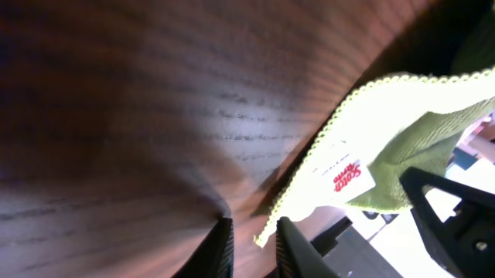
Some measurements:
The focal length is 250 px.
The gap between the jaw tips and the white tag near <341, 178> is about 79 mm.
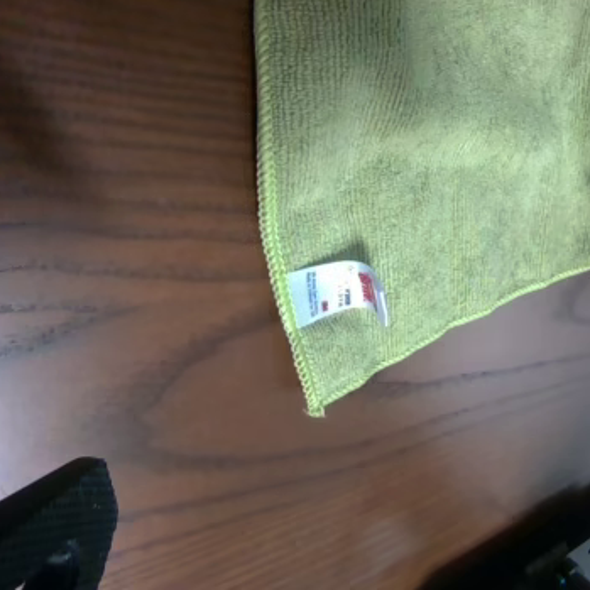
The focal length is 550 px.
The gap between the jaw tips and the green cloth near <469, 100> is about 153 mm.
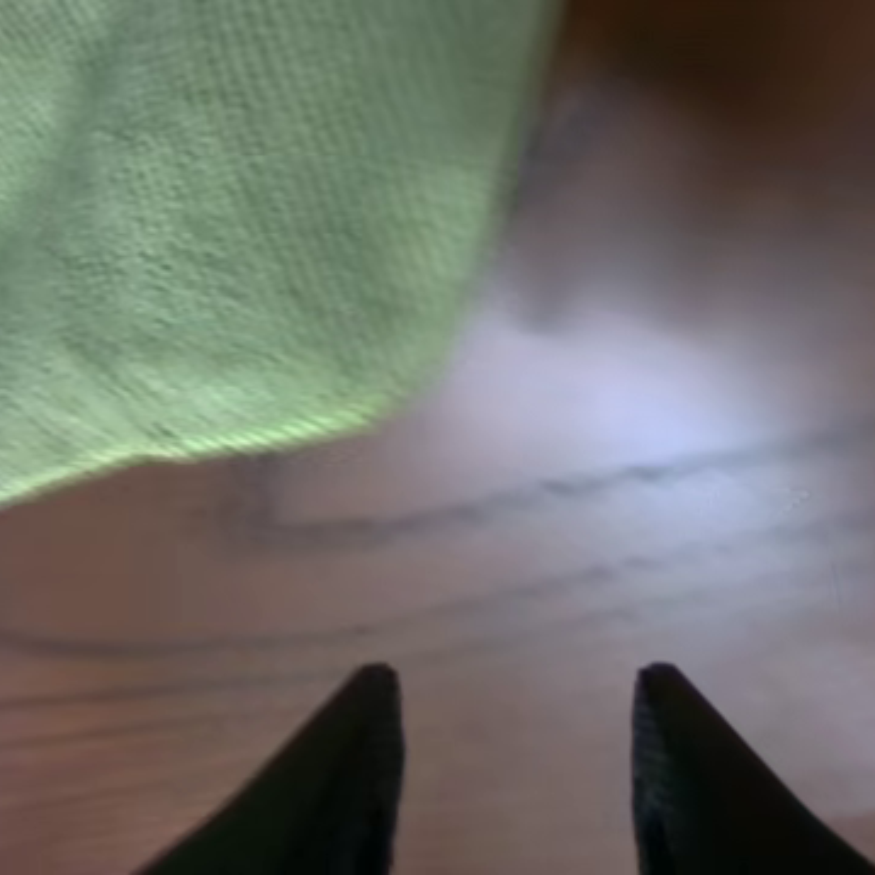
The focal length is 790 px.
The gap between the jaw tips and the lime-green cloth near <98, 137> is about 97 mm.
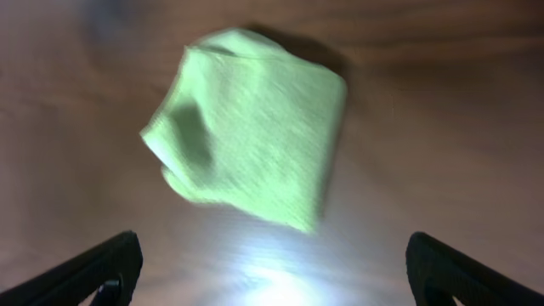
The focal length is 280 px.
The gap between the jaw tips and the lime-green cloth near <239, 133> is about 141 mm.
